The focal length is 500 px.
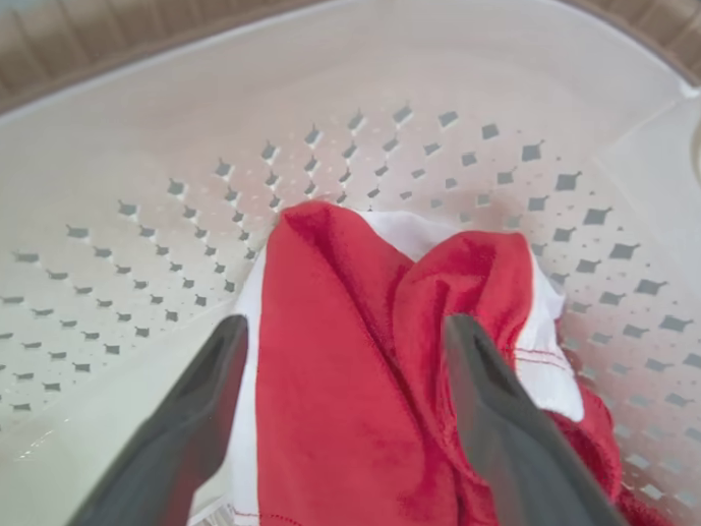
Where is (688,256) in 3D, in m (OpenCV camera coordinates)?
(0.086, -0.002, 0.124)

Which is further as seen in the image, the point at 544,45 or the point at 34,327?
the point at 34,327

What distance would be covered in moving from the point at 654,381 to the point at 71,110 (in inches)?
6.75

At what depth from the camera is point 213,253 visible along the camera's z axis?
0.18 m

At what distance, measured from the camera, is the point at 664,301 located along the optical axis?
13.5 cm

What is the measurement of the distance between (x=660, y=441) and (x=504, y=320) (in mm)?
74

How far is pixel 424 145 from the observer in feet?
0.52

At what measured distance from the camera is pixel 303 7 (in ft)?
0.36

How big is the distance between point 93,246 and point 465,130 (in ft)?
0.37

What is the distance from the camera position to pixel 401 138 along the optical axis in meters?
0.16

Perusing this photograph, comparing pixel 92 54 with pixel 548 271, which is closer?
pixel 92 54

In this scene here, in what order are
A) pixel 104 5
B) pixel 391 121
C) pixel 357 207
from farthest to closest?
pixel 357 207 > pixel 391 121 > pixel 104 5

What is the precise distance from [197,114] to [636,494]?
191 mm

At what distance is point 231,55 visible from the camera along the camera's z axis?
0.366 feet

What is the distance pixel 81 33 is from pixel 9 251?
0.209 ft

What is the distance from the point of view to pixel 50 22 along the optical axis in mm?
87

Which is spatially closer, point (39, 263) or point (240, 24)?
point (240, 24)

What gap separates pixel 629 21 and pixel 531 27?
0.02 meters

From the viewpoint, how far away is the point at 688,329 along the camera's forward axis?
0.13m

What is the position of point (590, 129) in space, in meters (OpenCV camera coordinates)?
(0.061, -0.034, 0.127)

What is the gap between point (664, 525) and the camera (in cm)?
15.4

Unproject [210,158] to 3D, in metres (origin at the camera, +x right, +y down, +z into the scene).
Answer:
(-0.038, -0.029, 0.138)

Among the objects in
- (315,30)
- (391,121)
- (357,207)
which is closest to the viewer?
(315,30)
